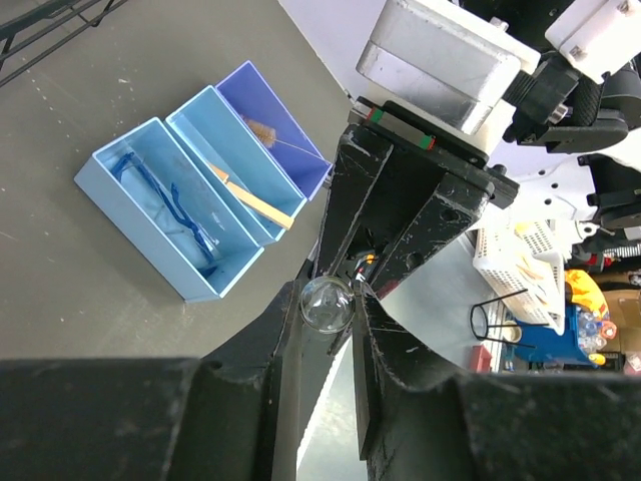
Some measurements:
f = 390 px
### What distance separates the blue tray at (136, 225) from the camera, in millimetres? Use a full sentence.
The depth of the blue tray at (136, 225) is 363 millimeters.

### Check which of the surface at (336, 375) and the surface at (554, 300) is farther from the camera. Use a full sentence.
From the camera's viewpoint, the farther of the surface at (336, 375) and the surface at (554, 300) is the surface at (554, 300).

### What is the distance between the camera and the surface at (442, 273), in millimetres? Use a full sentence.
The distance from the camera to the surface at (442, 273) is 807 millimeters.

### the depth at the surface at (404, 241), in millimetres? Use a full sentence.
Measured from the camera, the surface at (404, 241) is 181 millimeters away.

